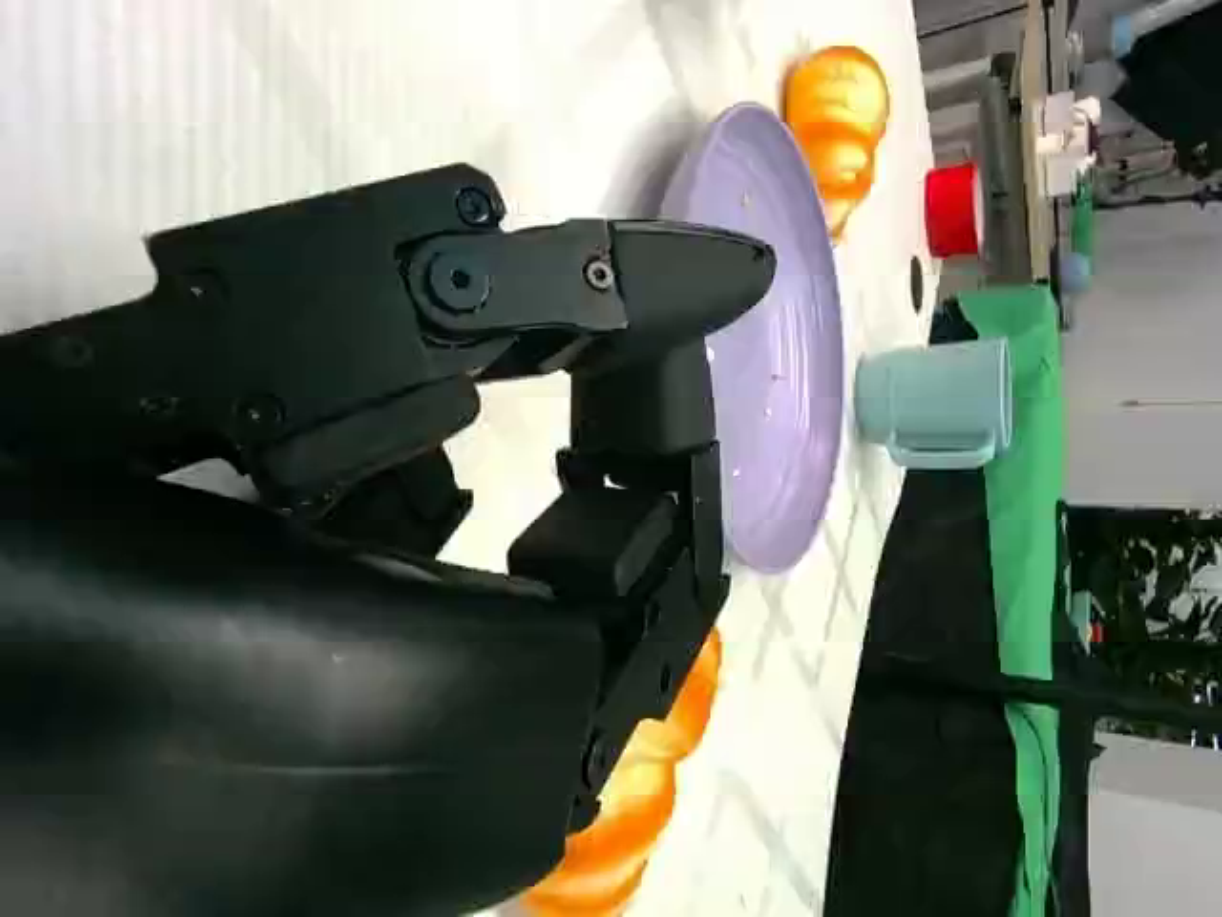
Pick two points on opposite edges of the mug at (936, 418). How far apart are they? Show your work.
Real size ≈ 8.7 cm
Edge pixels: (928, 347), (942, 469)
Size in the image = √((942 − 928)² + (469 − 347)²) = 123 px
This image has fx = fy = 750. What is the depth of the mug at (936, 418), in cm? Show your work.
Depth = focal length × real size ÷ size in the image = 750 × 8.7 ÷ 123 = 53.0 cm
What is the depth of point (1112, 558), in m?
4.45
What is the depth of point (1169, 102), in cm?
246.4
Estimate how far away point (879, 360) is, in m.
0.54
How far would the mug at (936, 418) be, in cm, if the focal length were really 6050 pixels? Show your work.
Depth = focal length × real size ÷ size in the image = 6050 × 8.7 ÷ 123 = 427.9 cm
